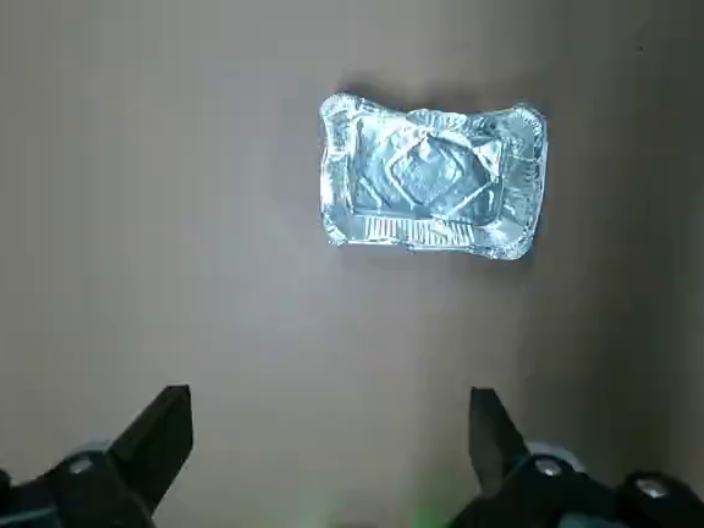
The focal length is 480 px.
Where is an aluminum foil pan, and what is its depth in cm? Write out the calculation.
Position in the image: (423, 180)
Edges: (322, 169), (542, 183)
Apparent size = √((542 - 322)² + (183 - 169)²) = 220 px
Actual size ≈ 22.7 cm
Distance = focal length × actual size / apparent size = 480 × 22.7 / 220 = 49.5 cm
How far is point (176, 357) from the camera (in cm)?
61.1
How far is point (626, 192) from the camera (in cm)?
51.1
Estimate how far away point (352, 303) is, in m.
0.572
